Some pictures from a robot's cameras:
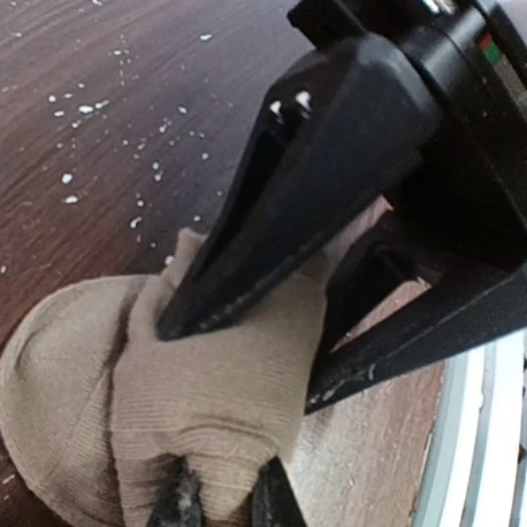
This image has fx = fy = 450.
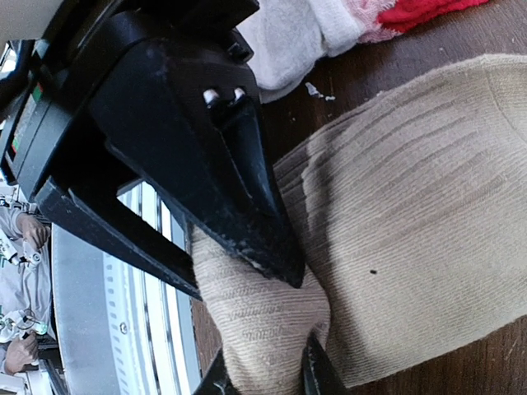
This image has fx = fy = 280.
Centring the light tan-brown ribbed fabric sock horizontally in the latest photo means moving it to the left.
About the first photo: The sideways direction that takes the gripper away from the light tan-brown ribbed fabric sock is right.
